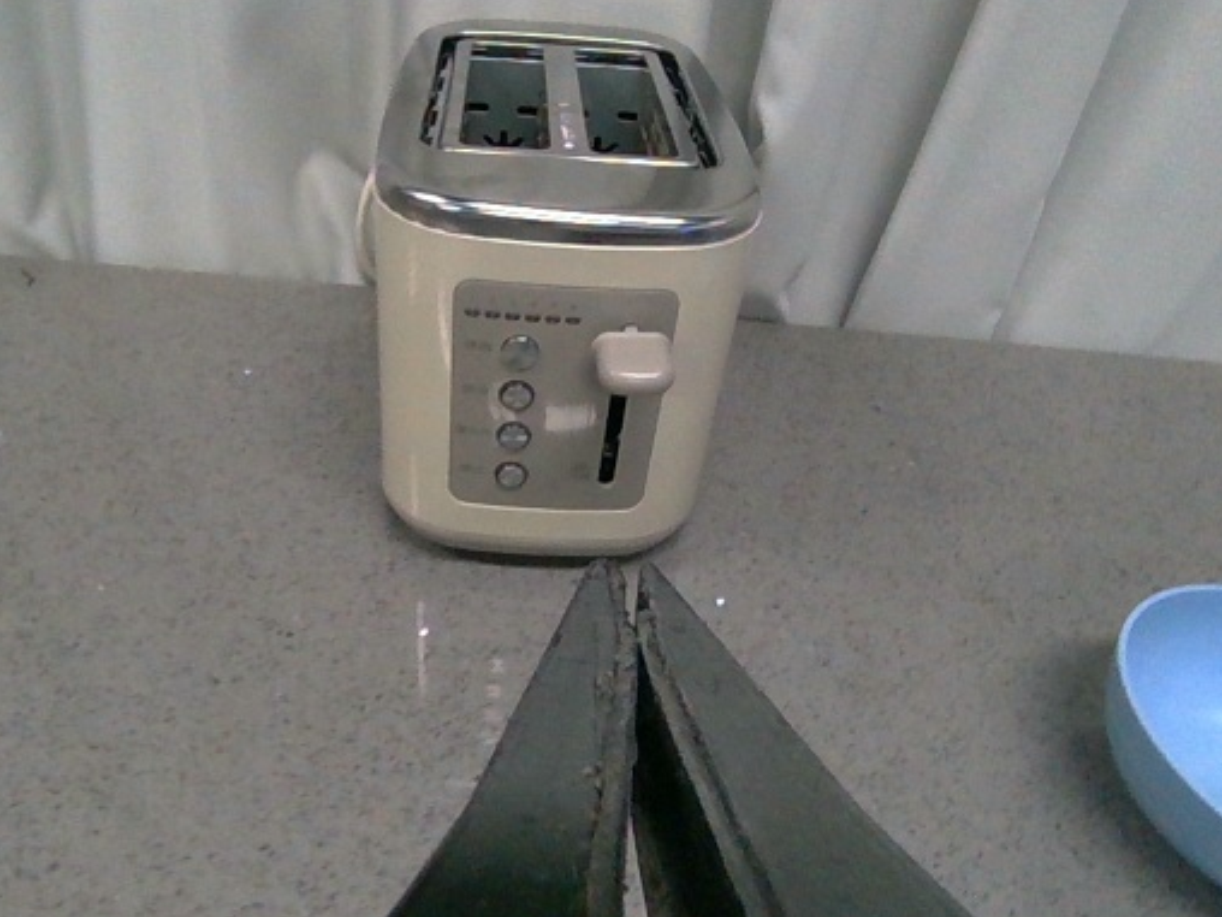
<question>I'm about to grab the toaster at [561, 213]. How wide is it? I need it in millimeters. Tell me briefly.</question>
<answer>My estimate is 139 mm.</answer>
<question>Tell me which of the toaster at [561, 213] and the blue bowl at [1199, 701] sits nearer to the lens. Tell me briefly.</question>
<answer>I'd say the toaster.</answer>
